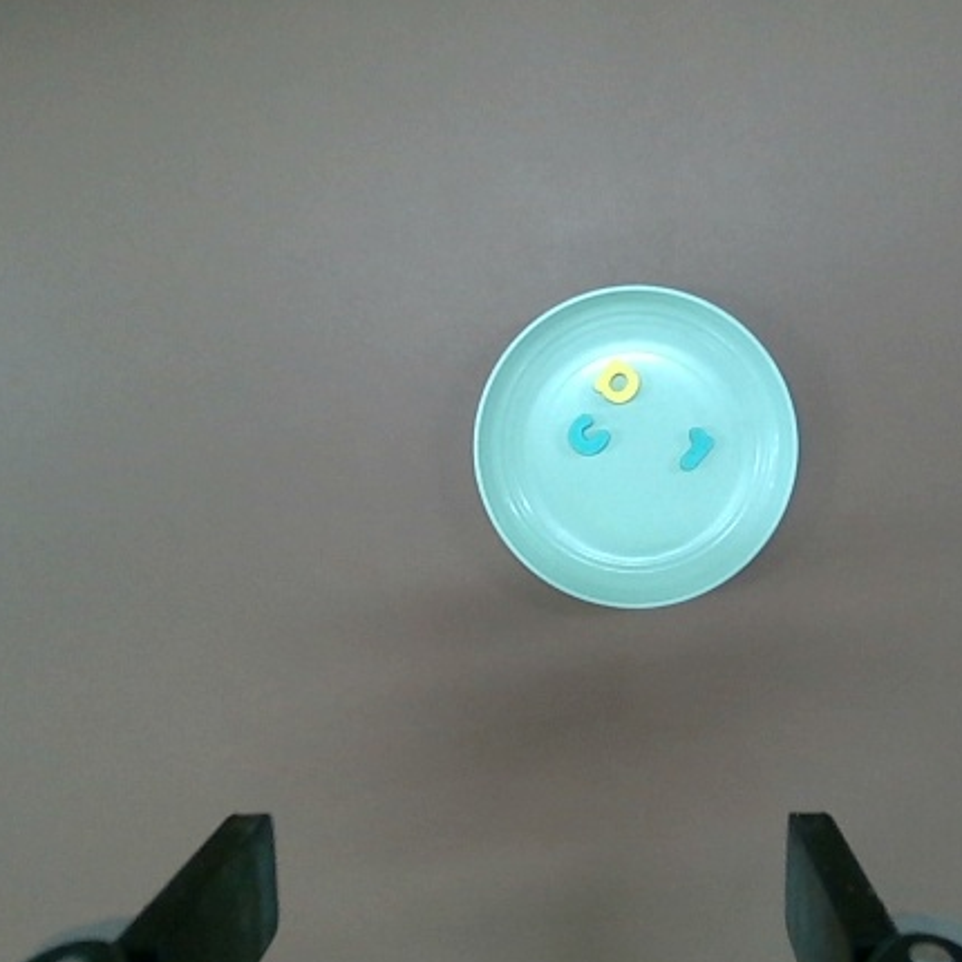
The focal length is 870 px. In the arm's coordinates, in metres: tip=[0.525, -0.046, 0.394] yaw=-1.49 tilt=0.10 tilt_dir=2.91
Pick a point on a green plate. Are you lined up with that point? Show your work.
Green plate: pixel (627, 529)
Spot straight below the gripper: (590, 491)
Offset right in the image ~ 0.023 m
Offset up in the image ~ -0.024 m
Image right, in the arm's axes = (cos(yaw), sin(yaw)) = (cos(-1.49), sin(-1.49)) = (0.081, -0.997)
Image up, in the arm's axes = (-sin(yaw), cos(yaw)) = (0.997, 0.081)
Move = offset right * image right + offset up * image up = 0.023 * (0.081, -0.997) + (-0.024) * (0.997, 0.081) = (-0.022, -0.025) m
New position = tip + move = (0.525, -0.046) + (-0.022, -0.025) = (0.503, -0.071) m
Length of the move = sqrt((-0.022)**2 + (-0.025)**2) = 0.033 m
Lined up (within 0.02 m)? 0.033 >= 0.02, so no
